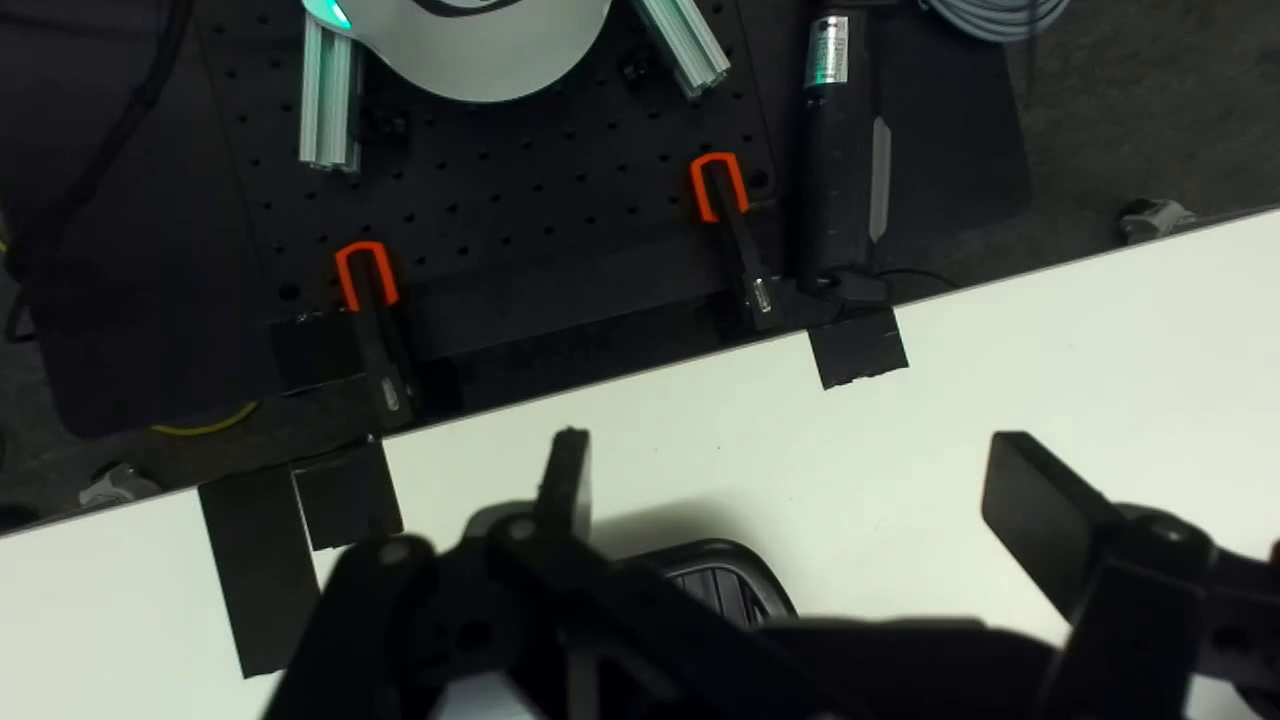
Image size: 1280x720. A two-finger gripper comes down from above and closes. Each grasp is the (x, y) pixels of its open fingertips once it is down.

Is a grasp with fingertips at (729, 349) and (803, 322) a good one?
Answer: No

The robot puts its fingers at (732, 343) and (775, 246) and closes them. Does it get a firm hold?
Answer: No

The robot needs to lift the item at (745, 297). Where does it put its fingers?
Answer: [[703, 248], [763, 233]]

